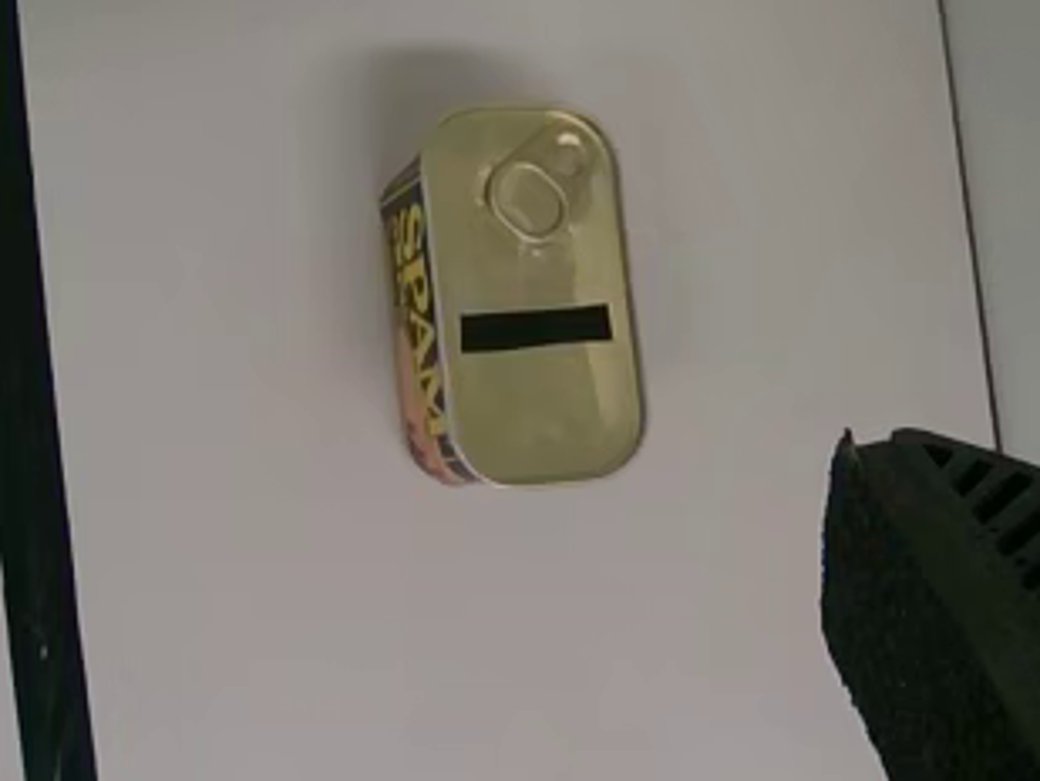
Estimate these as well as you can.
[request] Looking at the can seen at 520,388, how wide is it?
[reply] About 6.5 cm
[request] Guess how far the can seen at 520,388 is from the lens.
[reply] About 34.3 cm
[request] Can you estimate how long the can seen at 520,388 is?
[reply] About 9.8 cm
